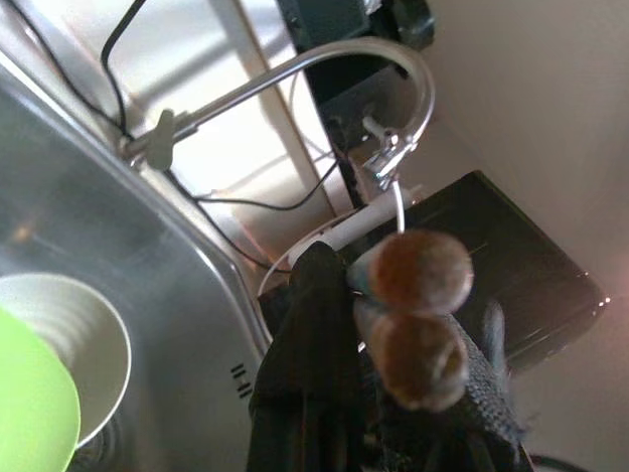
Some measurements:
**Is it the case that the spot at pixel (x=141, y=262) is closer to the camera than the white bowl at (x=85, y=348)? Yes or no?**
No.

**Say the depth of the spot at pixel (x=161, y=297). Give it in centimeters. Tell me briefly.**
The spot at pixel (x=161, y=297) lies at roughly 57 cm from the camera.

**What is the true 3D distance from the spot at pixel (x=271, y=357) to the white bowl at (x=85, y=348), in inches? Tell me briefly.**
Straight-line distance, the spot at pixel (x=271, y=357) to the white bowl at (x=85, y=348): 17 in.

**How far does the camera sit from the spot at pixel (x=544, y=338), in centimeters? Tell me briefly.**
The spot at pixel (x=544, y=338) sits 56 cm from the camera.

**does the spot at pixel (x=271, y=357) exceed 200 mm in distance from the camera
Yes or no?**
No.

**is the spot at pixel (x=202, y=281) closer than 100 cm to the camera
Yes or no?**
Yes.

